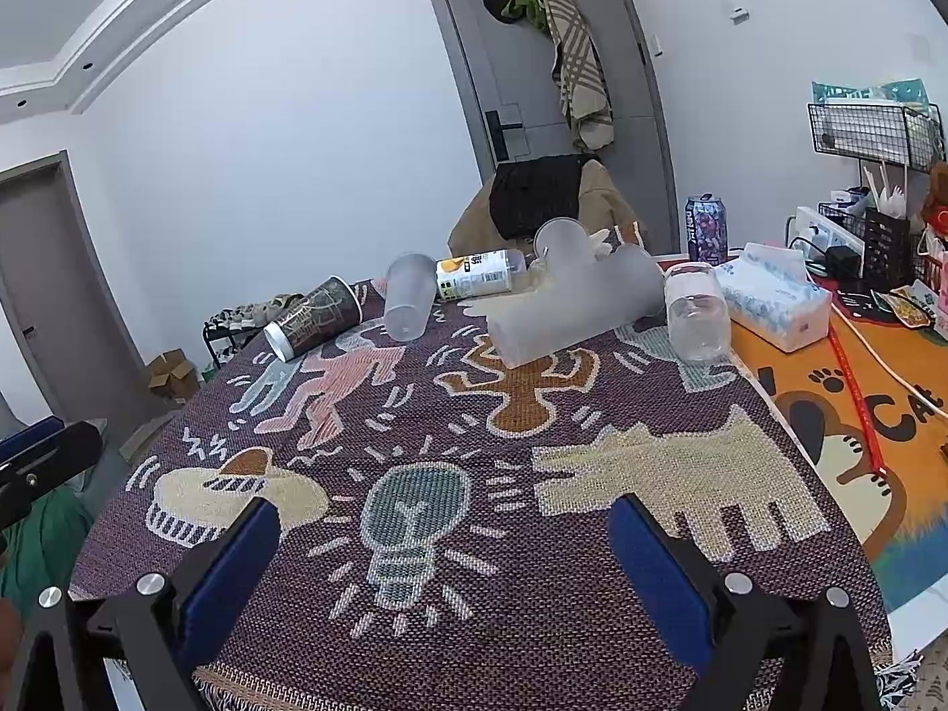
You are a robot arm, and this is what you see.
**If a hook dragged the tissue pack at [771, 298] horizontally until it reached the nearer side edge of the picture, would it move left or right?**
right

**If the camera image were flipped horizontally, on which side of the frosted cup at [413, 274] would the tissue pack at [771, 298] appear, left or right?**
left

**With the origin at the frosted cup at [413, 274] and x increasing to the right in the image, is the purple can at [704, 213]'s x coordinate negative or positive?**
positive

